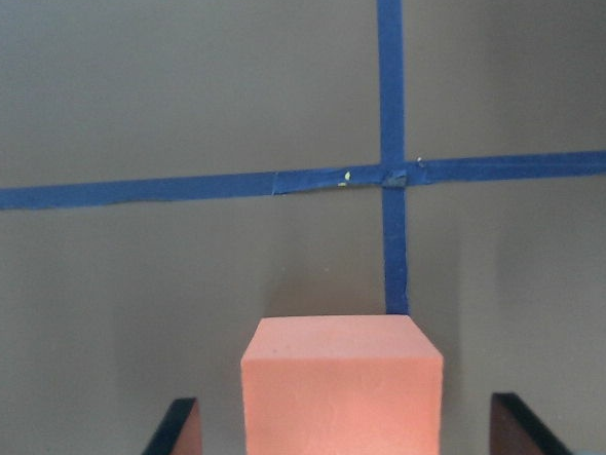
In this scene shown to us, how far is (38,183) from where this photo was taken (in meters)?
0.204

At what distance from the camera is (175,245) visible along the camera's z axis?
0.203m

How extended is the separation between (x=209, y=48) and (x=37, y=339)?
0.145 m

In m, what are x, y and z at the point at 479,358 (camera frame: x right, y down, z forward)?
(0.074, 0.056, 0.200)

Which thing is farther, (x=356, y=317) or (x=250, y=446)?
(x=356, y=317)

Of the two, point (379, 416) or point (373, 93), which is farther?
point (373, 93)

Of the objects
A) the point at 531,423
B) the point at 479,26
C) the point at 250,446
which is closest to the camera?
the point at 531,423

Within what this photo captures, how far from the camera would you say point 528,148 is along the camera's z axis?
0.196 metres

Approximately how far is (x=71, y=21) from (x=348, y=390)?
0.185 metres

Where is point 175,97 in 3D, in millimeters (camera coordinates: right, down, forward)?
(-53, -55, 201)

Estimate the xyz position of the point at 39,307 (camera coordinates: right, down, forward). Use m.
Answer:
(-0.114, 0.035, 0.206)

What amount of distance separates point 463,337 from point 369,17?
13.8cm

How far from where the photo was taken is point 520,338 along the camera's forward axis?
0.199 meters

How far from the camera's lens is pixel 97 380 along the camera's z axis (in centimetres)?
20.7

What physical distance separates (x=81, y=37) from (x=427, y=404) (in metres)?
0.195

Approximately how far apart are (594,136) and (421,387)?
0.429 feet

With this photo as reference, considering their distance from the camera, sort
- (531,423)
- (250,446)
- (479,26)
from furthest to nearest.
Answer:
(479,26) → (250,446) → (531,423)

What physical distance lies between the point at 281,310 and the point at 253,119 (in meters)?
0.081

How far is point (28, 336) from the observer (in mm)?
207

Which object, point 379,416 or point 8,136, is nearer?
point 379,416

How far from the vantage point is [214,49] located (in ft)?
0.653

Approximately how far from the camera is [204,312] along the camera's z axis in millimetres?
204

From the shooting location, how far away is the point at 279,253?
20.1cm
